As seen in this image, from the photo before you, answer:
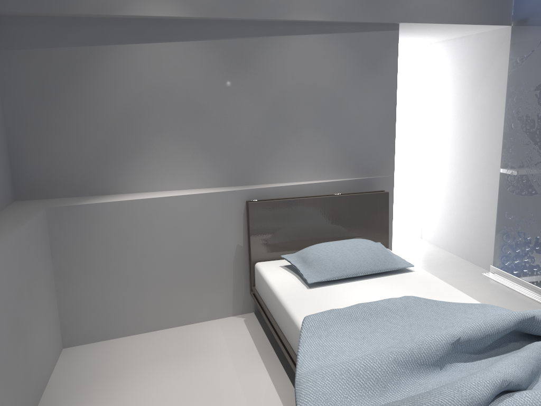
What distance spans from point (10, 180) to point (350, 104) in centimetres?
230

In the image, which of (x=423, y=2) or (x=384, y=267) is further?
(x=423, y=2)

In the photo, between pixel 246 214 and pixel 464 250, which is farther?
pixel 464 250

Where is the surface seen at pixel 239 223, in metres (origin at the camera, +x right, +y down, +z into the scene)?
(-0.21, 0.14, 3.19)

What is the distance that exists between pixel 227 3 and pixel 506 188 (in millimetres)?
2564

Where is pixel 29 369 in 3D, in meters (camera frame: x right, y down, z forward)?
(-1.17, 0.81, 2.28)

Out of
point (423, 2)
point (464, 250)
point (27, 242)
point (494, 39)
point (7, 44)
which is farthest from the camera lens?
point (464, 250)

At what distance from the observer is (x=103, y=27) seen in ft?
9.43

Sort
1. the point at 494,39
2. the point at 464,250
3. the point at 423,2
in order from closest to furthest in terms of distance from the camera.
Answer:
the point at 423,2, the point at 494,39, the point at 464,250

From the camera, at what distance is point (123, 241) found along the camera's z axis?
9.61 feet

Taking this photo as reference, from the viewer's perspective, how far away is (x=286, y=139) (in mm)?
3310

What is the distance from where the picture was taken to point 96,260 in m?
2.89

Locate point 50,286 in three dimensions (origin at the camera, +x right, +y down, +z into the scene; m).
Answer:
(-1.28, 0.49, 2.73)

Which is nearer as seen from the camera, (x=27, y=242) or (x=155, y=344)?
(x=27, y=242)

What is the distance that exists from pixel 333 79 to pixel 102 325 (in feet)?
7.42

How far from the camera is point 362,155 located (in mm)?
3486

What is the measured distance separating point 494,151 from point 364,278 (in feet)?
6.20

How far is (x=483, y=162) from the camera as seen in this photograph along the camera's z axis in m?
4.01

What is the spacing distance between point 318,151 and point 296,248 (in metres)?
0.73

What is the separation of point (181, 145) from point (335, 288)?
4.52ft

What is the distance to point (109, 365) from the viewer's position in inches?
107

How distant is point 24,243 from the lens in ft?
7.60

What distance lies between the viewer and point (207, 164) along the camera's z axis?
3.20 meters
